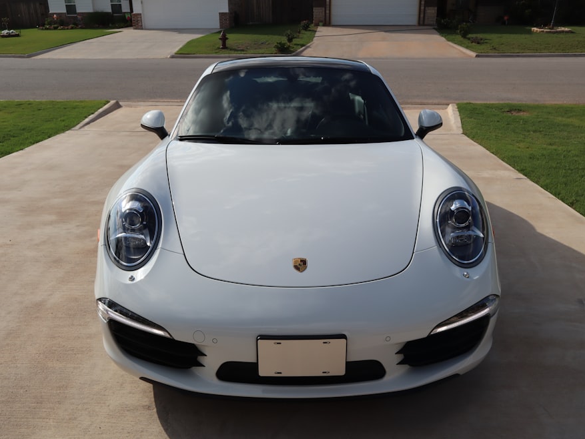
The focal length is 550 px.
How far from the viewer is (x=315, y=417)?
2373 mm

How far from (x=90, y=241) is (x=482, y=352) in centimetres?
299

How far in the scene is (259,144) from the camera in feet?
10.1

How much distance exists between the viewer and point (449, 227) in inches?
95.5

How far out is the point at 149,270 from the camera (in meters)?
2.25

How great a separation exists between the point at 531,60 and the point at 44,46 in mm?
18940

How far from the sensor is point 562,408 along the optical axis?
2.41 m

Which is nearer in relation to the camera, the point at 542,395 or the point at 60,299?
the point at 542,395

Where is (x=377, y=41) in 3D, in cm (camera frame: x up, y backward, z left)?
(746, -2283, -354)

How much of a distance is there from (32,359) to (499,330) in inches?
97.3

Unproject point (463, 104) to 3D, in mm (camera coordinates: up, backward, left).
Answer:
(1997, -9486, -2975)

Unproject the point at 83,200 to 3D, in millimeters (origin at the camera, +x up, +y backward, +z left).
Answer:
(175, -5027, 1926)

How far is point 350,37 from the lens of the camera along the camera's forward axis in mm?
23918

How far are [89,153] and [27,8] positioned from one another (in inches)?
1460

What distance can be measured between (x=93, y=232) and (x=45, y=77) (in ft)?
38.7

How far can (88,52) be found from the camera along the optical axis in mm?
21313

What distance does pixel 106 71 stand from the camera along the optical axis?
1552 centimetres

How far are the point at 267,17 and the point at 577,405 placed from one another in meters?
34.8

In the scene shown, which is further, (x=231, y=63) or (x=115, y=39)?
(x=115, y=39)

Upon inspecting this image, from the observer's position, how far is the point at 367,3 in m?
29.5

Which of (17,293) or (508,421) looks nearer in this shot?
(508,421)

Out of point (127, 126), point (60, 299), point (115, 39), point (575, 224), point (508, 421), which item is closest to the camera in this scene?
point (508, 421)

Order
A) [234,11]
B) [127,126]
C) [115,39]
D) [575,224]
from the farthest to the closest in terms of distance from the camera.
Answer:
[234,11] → [115,39] → [127,126] → [575,224]
